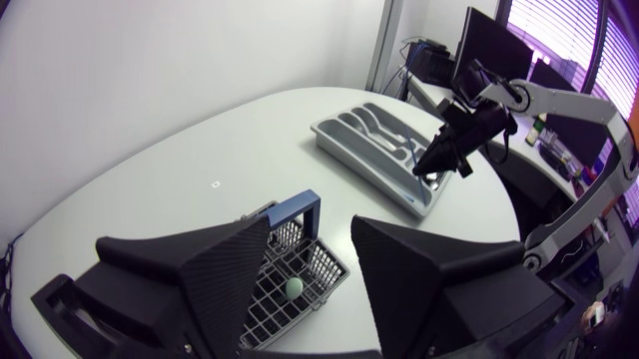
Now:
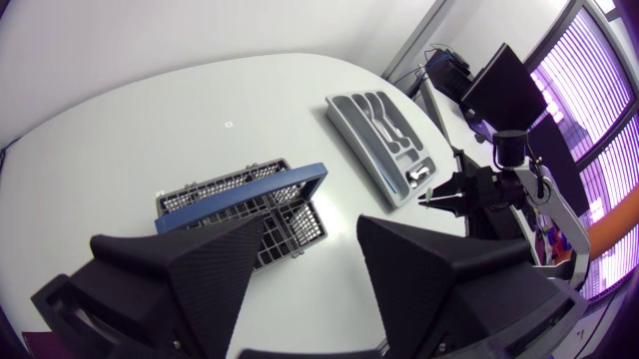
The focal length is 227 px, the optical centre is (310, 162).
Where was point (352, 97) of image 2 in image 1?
[339, 117]
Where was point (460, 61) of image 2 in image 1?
[436, 45]
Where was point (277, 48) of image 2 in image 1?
[250, 95]
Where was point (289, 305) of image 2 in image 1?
out of view
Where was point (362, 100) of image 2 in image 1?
[351, 117]
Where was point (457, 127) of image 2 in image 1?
hidden
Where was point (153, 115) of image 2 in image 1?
[139, 192]
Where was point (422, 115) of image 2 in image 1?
[420, 112]
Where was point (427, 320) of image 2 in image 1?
on the gripper
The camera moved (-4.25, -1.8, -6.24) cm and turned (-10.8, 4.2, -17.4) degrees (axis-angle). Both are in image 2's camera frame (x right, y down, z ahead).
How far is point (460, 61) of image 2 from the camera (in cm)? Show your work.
Same point in image 1: (436, 45)
Lens distortion: too large to triangulate
Depth by eye ≈ 104.2 cm
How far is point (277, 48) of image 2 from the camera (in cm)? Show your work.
Same point in image 1: (250, 95)
Lens distortion: too large to triangulate
Depth by eye ≈ 75.8 cm
